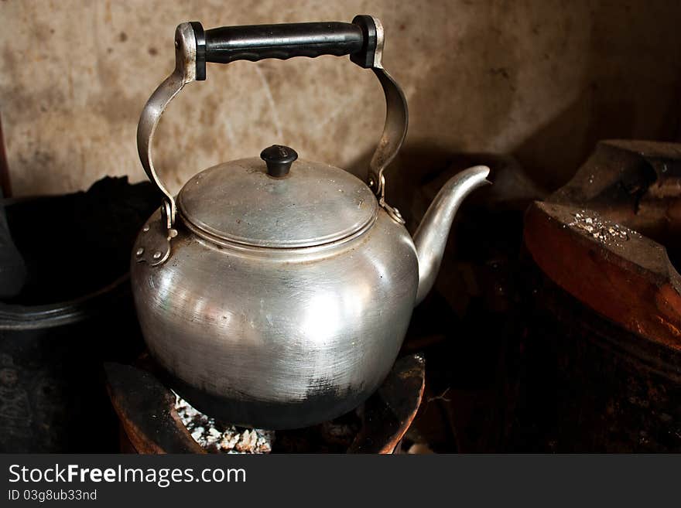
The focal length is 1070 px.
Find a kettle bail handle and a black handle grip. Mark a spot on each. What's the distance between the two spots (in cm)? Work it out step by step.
Kettle bail handle: at (276, 47), depth ≈ 81.1 cm
Black handle grip: at (287, 42), depth ≈ 81.2 cm
Difference in the image plane ≈ 0.9 cm
Depth difference = 81.2 − 81.1 = 0.1 cm
Total distance = √(difference in the image plane² + depth difference²) = √(0.9² + 0.1²) = 0.9 cm
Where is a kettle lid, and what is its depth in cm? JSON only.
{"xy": [278, 201], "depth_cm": 81.6}
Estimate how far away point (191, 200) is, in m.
0.835
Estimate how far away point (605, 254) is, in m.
0.953
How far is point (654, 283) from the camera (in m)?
0.918
